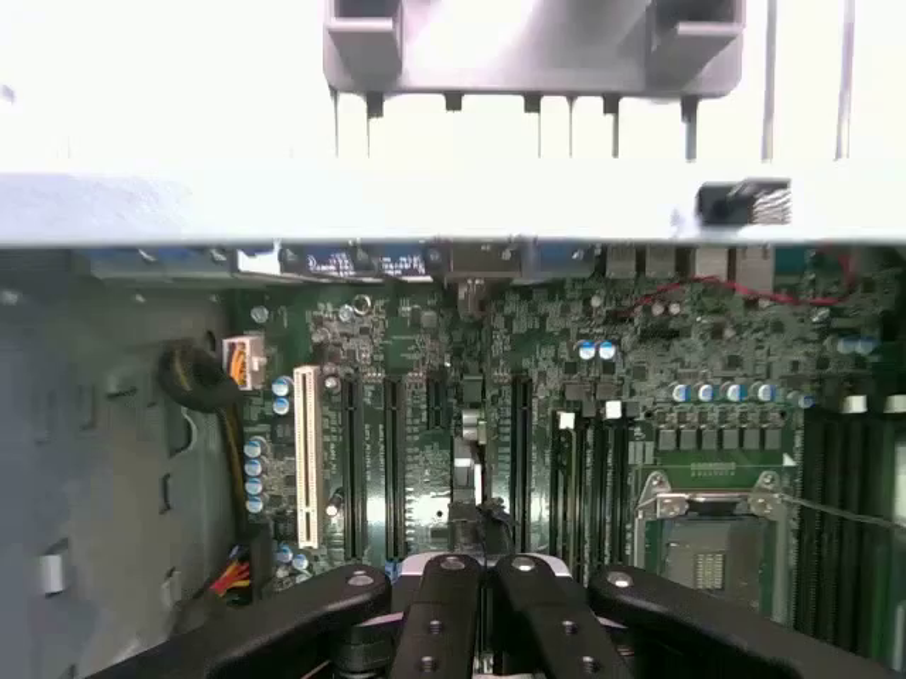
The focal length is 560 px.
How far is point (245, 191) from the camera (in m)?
0.116
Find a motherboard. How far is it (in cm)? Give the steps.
Pixel: (620, 399)
Edge pixels: (244, 429), (805, 435)
Apparent size = √((805 − 244)² + (435 − 429)²) = 561 px
True size ≈ 27.6 cm
Distance from the camera = focal length × true size / apparent size = 560 × 27.6 / 561 = 27.6 cm
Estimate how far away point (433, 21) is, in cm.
27.2
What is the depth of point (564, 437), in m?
0.265
